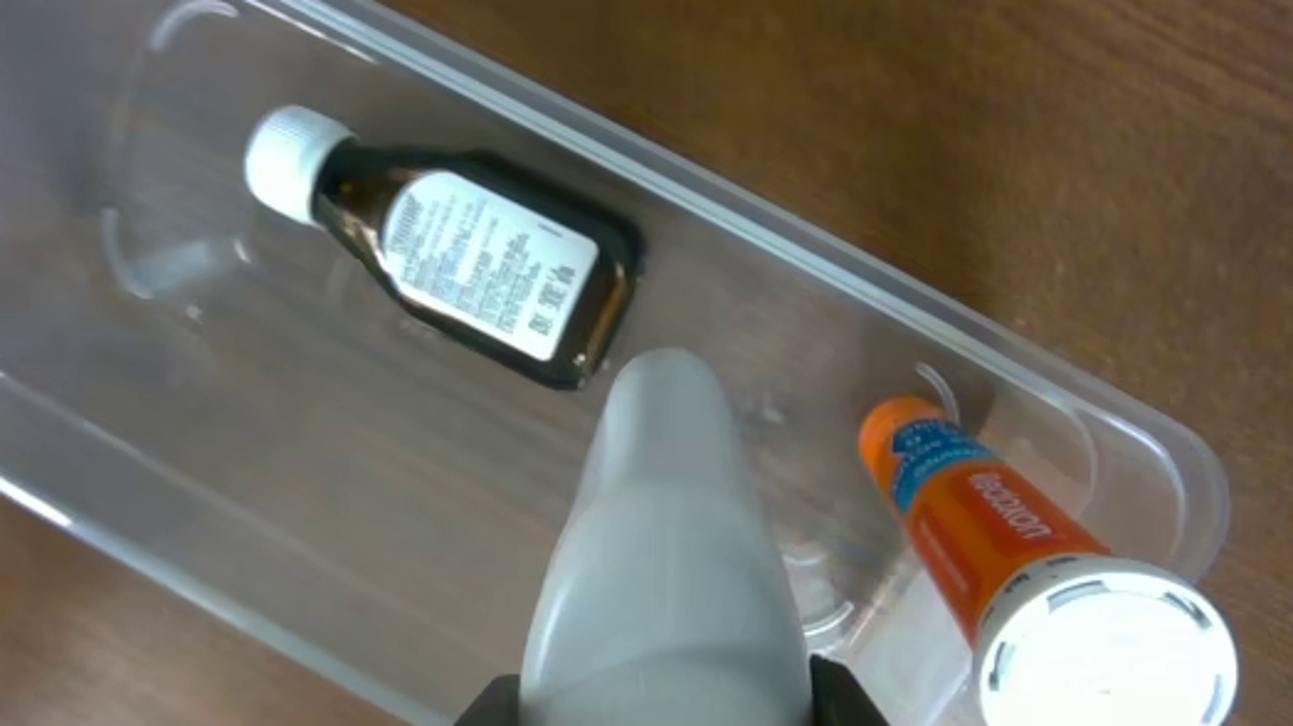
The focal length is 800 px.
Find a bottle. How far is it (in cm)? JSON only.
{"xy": [502, 258], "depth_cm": 21.9}
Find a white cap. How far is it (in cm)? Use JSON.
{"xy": [299, 134], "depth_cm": 22.4}
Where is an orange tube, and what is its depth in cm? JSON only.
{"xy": [985, 524], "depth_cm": 14.4}
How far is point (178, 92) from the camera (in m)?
0.26
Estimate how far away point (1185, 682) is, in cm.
11.1
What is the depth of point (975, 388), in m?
0.24
